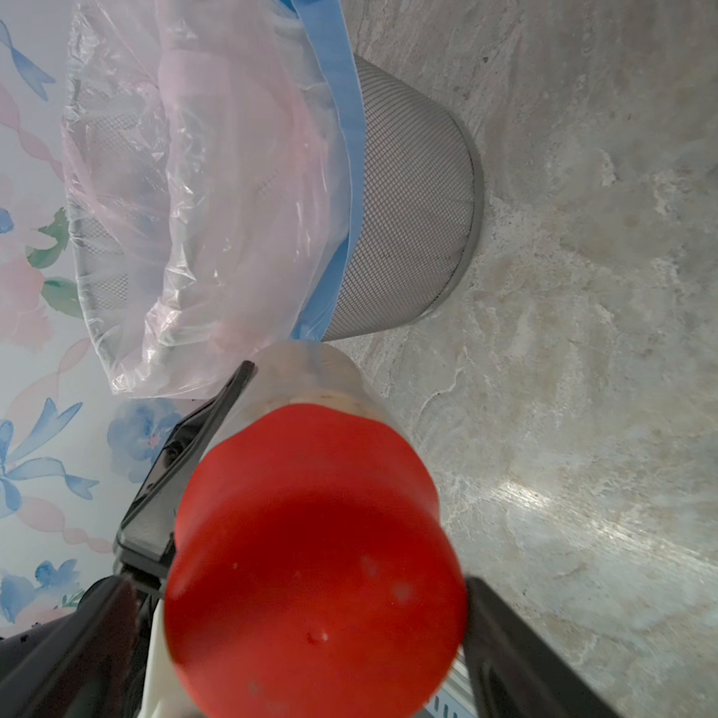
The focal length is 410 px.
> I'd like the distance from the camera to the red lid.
3.1 inches
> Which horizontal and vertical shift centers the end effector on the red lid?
0.1 inches to the right, 0.7 inches up
